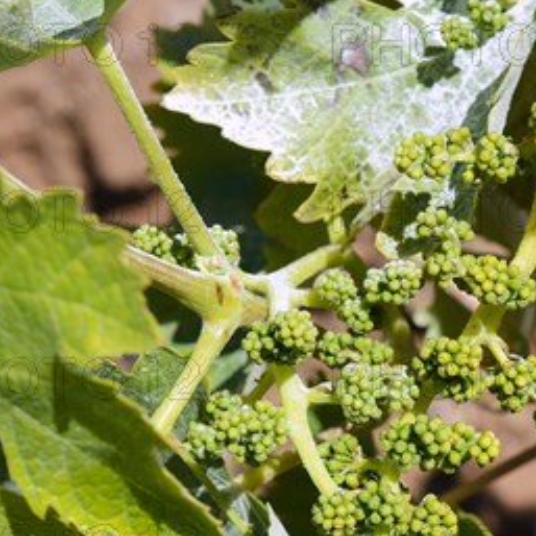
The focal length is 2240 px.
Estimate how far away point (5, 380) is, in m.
0.319
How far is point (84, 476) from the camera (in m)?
0.325
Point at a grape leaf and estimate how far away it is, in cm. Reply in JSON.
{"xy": [336, 90], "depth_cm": 38.2}
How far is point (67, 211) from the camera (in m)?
0.306
